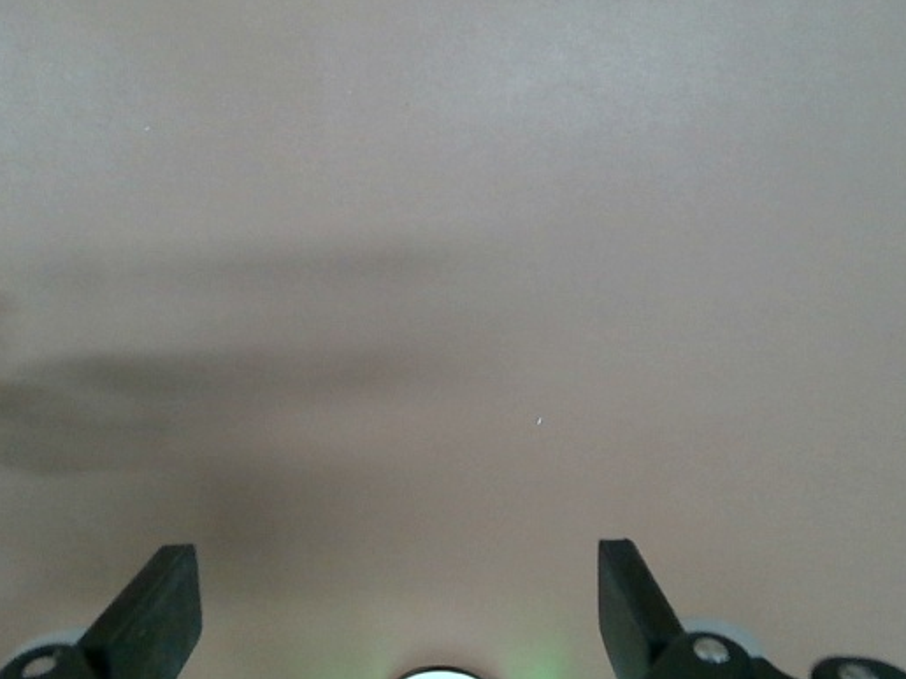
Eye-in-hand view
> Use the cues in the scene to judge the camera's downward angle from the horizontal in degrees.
73°.
